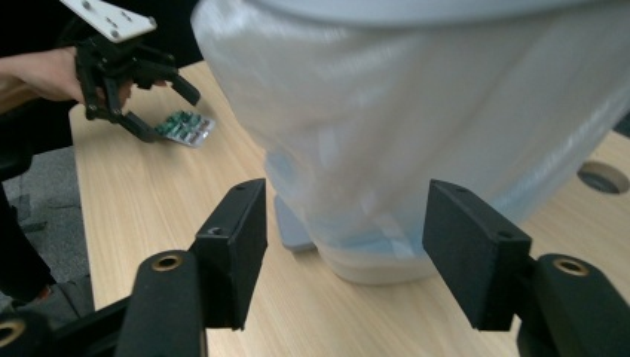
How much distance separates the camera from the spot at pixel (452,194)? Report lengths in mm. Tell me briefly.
The distance between the lens and the spot at pixel (452,194) is 90 millimeters.
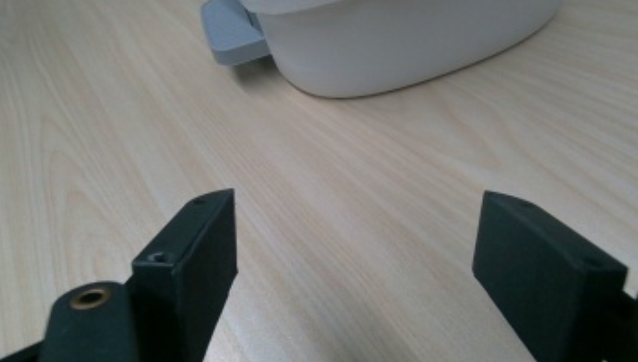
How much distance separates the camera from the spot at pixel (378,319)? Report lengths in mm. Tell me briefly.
The distance between the lens and the spot at pixel (378,319) is 143 millimeters.
